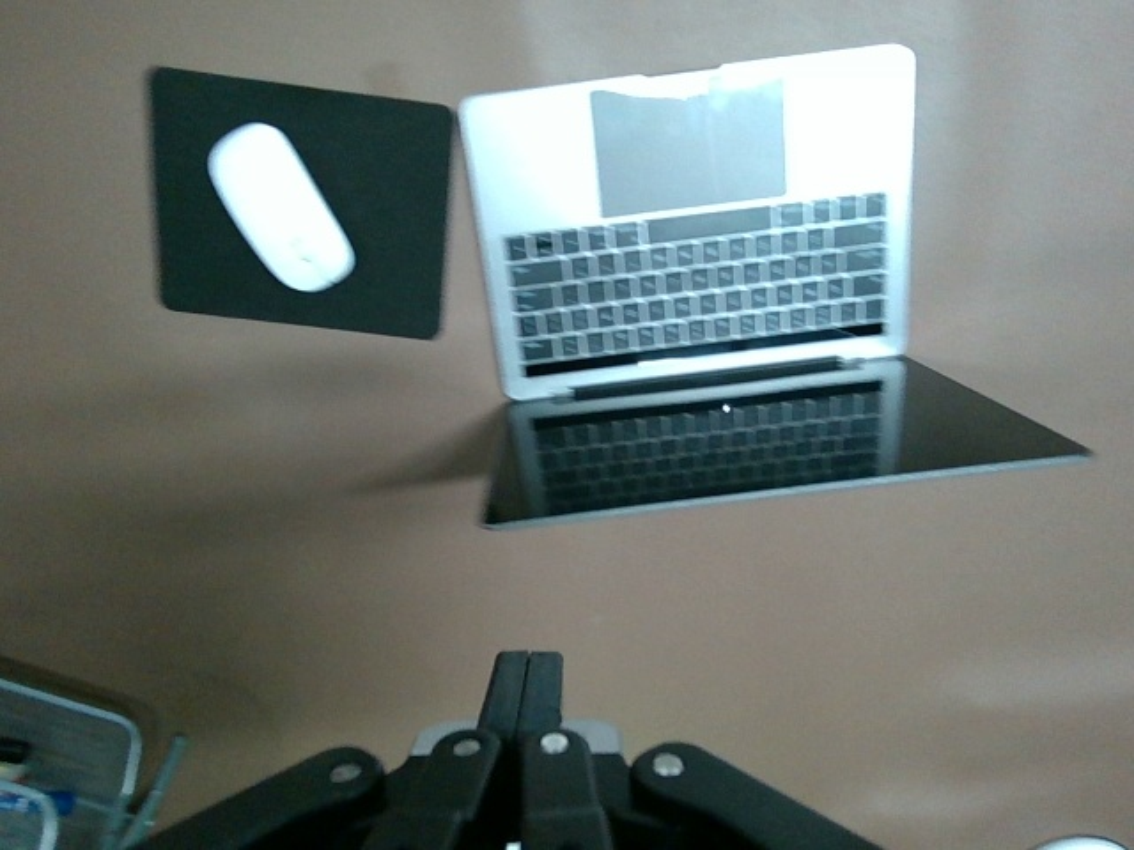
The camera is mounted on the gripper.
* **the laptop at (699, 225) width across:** 20.9 cm
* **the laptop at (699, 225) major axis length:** 30.5 cm
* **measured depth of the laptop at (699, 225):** 48.5 cm
